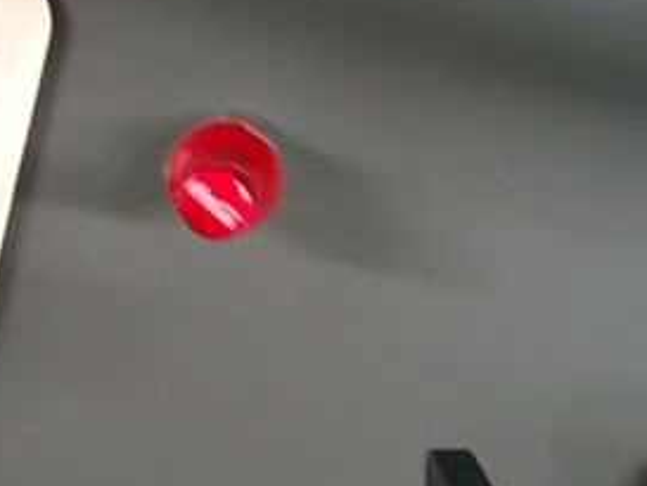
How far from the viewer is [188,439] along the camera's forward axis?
1.763 feet

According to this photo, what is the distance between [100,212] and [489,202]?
21.9 centimetres

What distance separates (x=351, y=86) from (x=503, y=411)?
207 millimetres

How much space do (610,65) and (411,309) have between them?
17.5 cm

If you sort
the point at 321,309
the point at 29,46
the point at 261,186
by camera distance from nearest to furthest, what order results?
the point at 261,186 < the point at 29,46 < the point at 321,309

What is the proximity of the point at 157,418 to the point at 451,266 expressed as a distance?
0.623 ft

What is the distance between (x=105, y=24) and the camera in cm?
48.8

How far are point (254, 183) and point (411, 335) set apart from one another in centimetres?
19.5

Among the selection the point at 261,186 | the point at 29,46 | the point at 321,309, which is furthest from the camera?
the point at 321,309

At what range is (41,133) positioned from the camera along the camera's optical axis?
49.6 cm

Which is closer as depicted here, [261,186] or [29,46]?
[261,186]

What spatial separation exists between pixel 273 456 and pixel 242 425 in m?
0.026

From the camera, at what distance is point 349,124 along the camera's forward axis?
513 mm

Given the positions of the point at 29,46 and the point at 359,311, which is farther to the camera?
the point at 359,311

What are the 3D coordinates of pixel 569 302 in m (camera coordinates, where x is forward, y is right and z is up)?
(0.545, 0.138, -0.032)

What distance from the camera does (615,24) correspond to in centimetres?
51.8

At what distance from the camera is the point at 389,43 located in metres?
0.507

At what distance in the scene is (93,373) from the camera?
525 millimetres

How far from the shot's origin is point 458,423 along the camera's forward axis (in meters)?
0.552

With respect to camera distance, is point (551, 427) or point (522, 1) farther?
point (551, 427)

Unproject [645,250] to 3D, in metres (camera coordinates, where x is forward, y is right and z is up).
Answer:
(0.544, 0.180, -0.002)

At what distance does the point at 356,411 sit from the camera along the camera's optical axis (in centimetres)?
54.4

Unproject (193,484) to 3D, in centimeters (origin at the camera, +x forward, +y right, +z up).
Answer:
(54.3, -7.7, -14.0)
